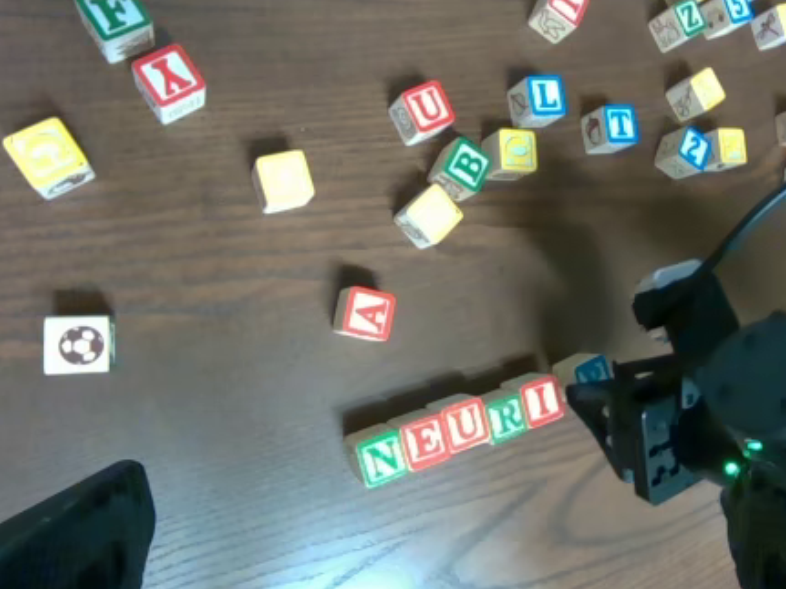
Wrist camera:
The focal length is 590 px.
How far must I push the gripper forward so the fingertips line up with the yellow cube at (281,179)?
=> About 28.5 cm, forward only.
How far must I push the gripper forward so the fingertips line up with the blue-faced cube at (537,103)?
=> About 38.0 cm, forward only.
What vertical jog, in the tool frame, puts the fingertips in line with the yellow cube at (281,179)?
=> Move the gripper 2.9 cm down.
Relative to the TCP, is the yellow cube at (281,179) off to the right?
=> No.
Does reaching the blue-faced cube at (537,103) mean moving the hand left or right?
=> Right, as far as I can tell.
